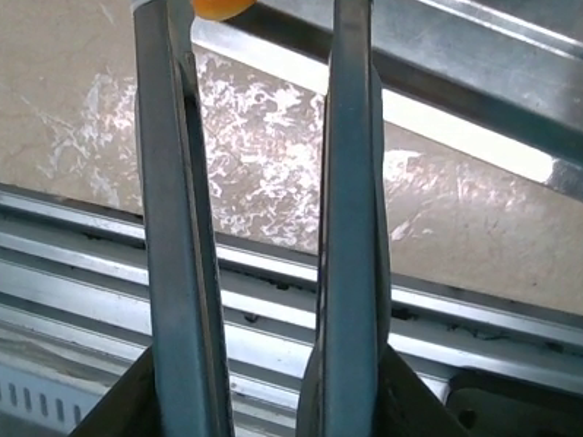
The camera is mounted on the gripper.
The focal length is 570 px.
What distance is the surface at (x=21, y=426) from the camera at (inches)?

I'd estimate 13.7 in.

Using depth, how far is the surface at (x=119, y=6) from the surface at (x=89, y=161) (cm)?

approx 7.2 cm

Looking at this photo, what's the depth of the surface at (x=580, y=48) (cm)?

Roughly 18.8 cm.

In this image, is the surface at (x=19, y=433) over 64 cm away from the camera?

No.

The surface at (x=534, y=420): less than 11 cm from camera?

No.

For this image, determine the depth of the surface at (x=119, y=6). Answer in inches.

About 8.7 in from the camera.

